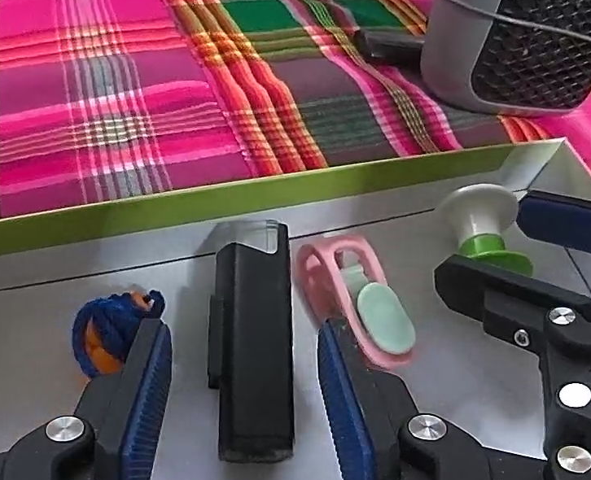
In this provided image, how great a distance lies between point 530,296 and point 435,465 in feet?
0.23

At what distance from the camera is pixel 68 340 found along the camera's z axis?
13.6 cm

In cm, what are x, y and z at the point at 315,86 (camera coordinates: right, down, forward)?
(1.0, -7.1, 22.6)

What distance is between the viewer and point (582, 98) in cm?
24.1

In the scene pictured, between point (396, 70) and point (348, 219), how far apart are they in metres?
0.12

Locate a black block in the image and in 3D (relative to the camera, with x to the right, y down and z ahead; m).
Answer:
(254, 351), at (-0.010, 0.028, 0.123)

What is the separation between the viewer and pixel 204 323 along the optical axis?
15.0cm

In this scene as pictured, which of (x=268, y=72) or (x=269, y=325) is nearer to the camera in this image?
(x=269, y=325)

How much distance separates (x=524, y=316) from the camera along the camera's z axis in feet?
0.41

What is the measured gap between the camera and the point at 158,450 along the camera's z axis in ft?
0.41

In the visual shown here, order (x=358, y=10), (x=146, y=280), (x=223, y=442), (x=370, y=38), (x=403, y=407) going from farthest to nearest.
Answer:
(x=358, y=10), (x=370, y=38), (x=146, y=280), (x=223, y=442), (x=403, y=407)

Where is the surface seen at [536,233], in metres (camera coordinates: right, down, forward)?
(0.091, -0.001, 0.173)

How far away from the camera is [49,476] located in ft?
0.21

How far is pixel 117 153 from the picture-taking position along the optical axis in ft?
0.59

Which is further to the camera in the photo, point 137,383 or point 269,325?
point 269,325

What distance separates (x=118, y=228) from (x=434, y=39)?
0.556 ft

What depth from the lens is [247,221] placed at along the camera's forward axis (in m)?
0.14

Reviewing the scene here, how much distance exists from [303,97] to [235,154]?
4.9 centimetres
